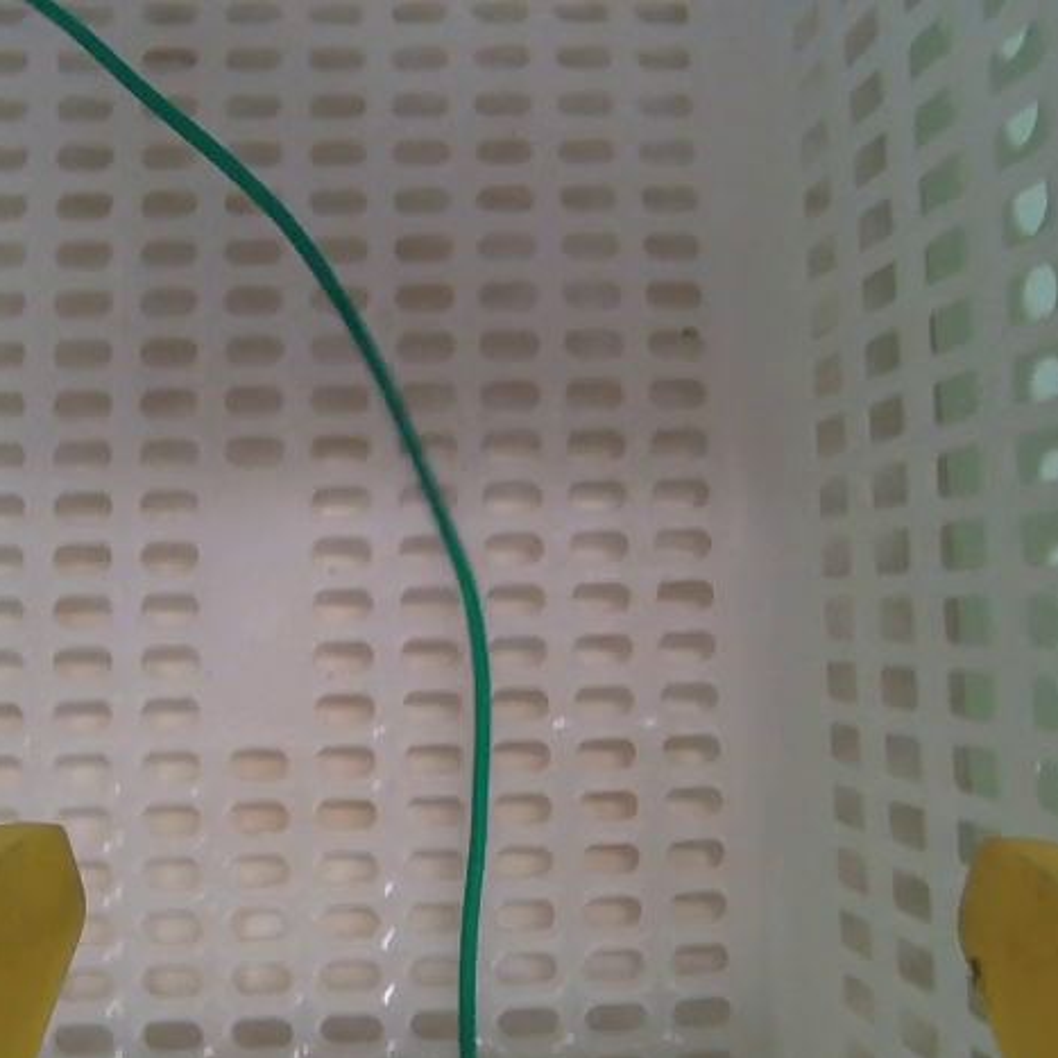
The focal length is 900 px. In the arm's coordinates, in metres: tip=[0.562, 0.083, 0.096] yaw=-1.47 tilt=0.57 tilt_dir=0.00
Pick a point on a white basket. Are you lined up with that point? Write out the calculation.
White basket: at (814, 327)
Where the gripper would land: (497, 781)
Gap right in the picture ≈ 0.056 m
Gap up in the picture ≈ 0.082 m
Picture right, in the arm's axes = (cos(yaw), sin(yaw)) = (cos(-1.47), sin(-1.47)) = (0.101, -0.995)
Picture up, in the arm's axes = (-sin(yaw), cos(yaw)) = (0.995, 0.101)
Move = gap right × picture right + gap up × picture up = 0.056 × (0.101, -0.995) + 0.082 × (0.995, 0.101) = (0.087, -0.047) m
New position = tip + move = (0.562, 0.083) + (0.087, -0.047) = (0.649, 0.036) m
Length of the move = √(0.087² + (-0.047)²) = 0.099 m
Lined up (within 0.02 m)? 0.099 ≥ 0.02, so no
